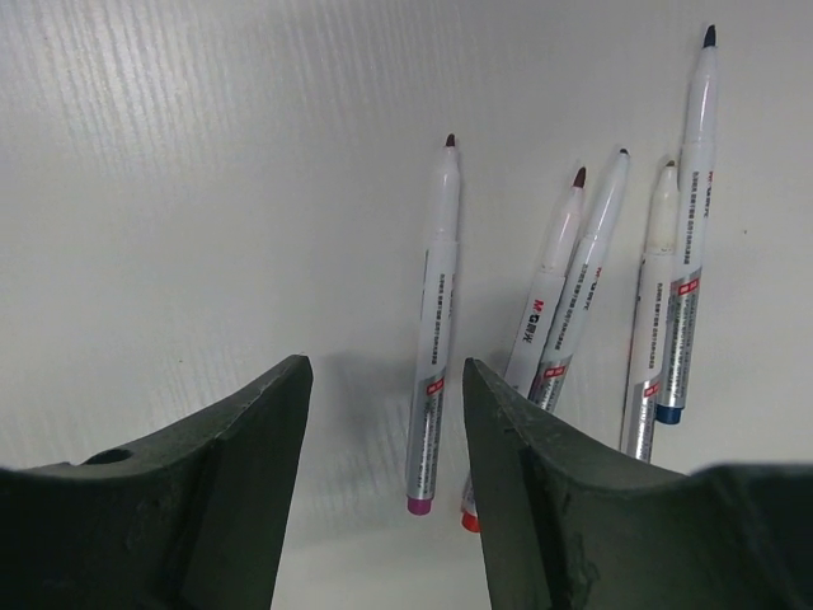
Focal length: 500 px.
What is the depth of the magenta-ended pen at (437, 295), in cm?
17.4
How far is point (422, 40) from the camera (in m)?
0.152
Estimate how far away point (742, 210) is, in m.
0.174
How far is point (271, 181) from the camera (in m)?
0.156
